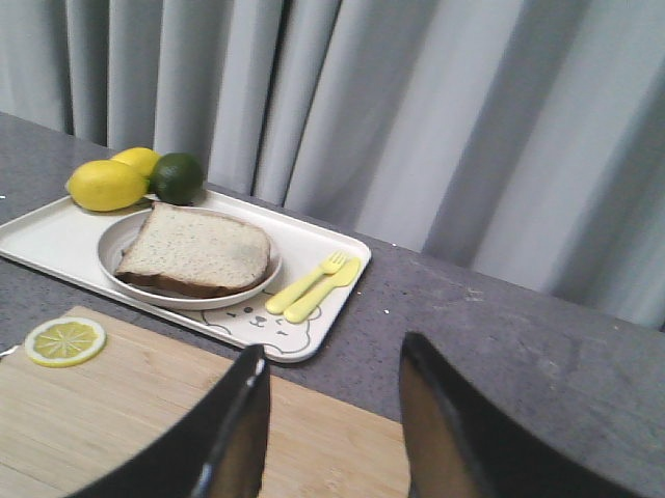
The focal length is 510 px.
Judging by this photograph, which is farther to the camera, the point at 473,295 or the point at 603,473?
the point at 473,295

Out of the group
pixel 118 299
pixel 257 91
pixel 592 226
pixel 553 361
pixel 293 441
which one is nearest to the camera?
pixel 293 441

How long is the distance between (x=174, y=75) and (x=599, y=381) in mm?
669

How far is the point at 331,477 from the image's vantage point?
0.366 metres

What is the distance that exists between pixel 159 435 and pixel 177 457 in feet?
1.098

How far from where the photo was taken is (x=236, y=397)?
87mm

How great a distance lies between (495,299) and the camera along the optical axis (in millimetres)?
657

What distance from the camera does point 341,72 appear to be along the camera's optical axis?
66.3 cm

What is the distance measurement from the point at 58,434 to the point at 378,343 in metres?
0.298

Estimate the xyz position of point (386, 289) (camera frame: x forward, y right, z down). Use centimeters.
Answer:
(62.6, 6.9, 6.5)

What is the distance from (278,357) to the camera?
46.6cm

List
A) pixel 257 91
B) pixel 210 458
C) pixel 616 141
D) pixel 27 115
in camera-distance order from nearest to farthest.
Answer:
pixel 210 458 → pixel 616 141 → pixel 257 91 → pixel 27 115

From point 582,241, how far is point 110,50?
72.2 centimetres

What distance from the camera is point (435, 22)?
65.4cm

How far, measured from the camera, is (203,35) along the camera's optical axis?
736mm

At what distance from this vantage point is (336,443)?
392mm

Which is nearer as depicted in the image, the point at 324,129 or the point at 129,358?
the point at 129,358

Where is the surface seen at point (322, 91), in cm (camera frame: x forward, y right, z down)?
(68.2, -0.9, -19.4)

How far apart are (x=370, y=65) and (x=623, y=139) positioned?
31.9 cm

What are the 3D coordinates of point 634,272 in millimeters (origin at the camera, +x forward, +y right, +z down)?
(677, 399, 46)

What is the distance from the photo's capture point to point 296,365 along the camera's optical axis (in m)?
0.481

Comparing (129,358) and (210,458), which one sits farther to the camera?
(129,358)

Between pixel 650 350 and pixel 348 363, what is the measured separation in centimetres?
39.1
